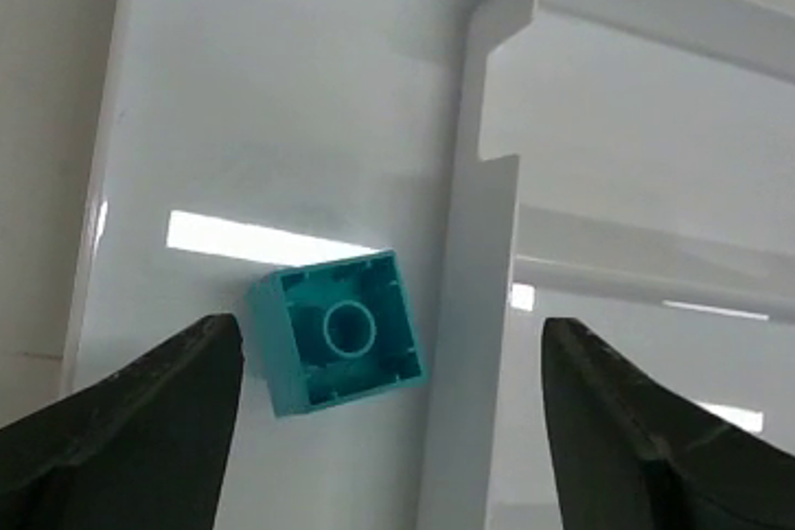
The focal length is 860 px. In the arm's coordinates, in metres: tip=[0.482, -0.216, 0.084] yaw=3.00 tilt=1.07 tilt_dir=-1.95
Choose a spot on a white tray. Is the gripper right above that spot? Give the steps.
White tray: pixel (658, 141)
Going straight down, the gripper lands at: (331, 340)
Error right in the picture ~ 0.108 m
Error up in the picture ~ 0.060 m
Picture right, in the arm's axes = (cos(yaw), sin(yaw)) = (cos(3.00), sin(3.00)) = (-0.990, 0.141)
Picture up, in the arm's axes = (-sin(yaw), cos(yaw)) = (-0.141, -0.990)
Move = error right * picture right + error up * picture up = 0.108 * (-0.990, 0.141) + 0.060 * (-0.141, -0.990) = (-0.115, -0.044) m
New position = tip + move = (0.482, -0.216) + (-0.115, -0.044) = (0.367, -0.260) m
Distance to move = sqrt((-0.115)**2 + (-0.044)**2) = 0.123 m
Lined up (within 0.02 m)? 0.123 >= 0.02, so no
